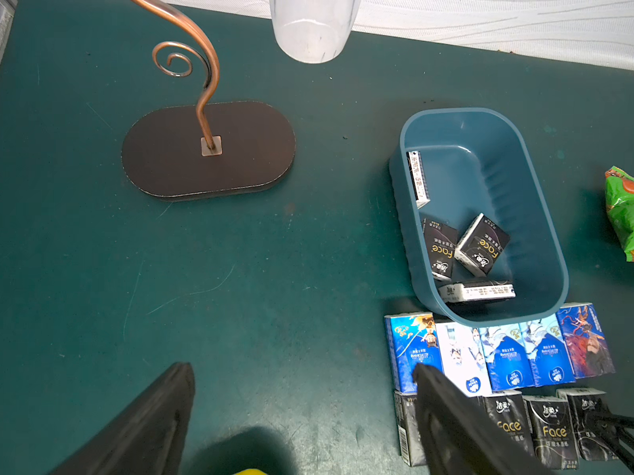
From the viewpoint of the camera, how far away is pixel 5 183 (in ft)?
0.99

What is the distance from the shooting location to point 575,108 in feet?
1.46

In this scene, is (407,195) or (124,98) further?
(124,98)

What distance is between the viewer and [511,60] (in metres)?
0.45

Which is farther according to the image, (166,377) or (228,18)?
(228,18)

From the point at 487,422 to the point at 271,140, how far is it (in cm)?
33.6

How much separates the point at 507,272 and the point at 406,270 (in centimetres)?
13.1

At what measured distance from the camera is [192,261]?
314mm

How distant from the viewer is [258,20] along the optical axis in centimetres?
40.1

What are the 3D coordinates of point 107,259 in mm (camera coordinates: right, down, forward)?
(-247, 24, 301)

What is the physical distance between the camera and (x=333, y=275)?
33.3cm

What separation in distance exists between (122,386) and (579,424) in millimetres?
499

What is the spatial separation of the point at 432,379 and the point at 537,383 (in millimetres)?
328

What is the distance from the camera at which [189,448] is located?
10.85 inches

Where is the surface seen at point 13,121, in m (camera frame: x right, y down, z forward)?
(-0.393, -0.141, 0.320)

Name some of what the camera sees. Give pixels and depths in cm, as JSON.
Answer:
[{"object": "storage box", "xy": [503, 185], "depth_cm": 35.4}, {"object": "pocket tissues", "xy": [503, 358], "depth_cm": 31.4}]

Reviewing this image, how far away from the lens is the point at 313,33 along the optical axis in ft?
0.60

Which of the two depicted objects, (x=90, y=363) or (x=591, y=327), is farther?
(x=591, y=327)
